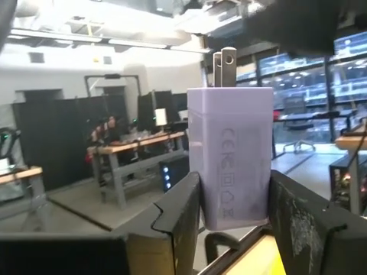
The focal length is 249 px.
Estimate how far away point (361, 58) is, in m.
3.637
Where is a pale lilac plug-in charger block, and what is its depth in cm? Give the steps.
Pixel: (230, 154)
Edges: (229, 88), (229, 228)
Size in pixels = 228 - 88 = 140 px
Actual size ~ 5.3 cm
Distance = focal length * actual size / size in pixels = 249 * 5.3 / 140 = 9.4 cm
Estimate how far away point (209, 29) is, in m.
4.844
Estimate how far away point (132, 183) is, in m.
3.919
